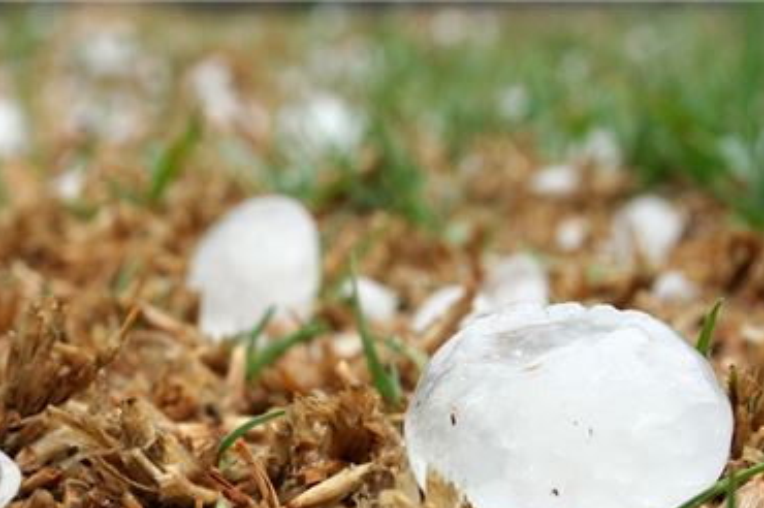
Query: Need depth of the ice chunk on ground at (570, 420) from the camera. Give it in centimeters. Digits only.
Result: 28.0
